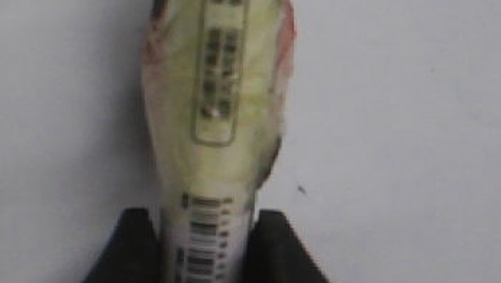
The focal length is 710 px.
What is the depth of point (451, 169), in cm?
15.6
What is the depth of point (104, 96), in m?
0.135
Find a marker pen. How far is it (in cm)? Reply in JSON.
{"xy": [223, 31], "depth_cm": 8.7}
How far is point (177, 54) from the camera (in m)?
0.090
